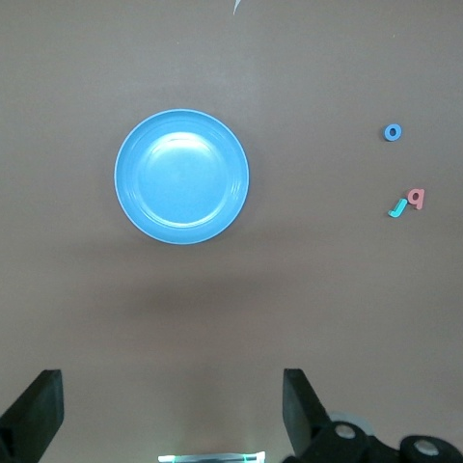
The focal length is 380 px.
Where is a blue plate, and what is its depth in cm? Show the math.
Location: (180, 163)
Opposite edges: (181, 109), (181, 243)
Size in pixels = 243 - 109 = 134 px
Actual size ≈ 19.7 cm
Distance = focal length * actual size / size in pixels = 380 * 19.7 / 134 = 55.9 cm
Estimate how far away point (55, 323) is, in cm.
62.0
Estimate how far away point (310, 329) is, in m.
0.631
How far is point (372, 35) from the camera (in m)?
0.532
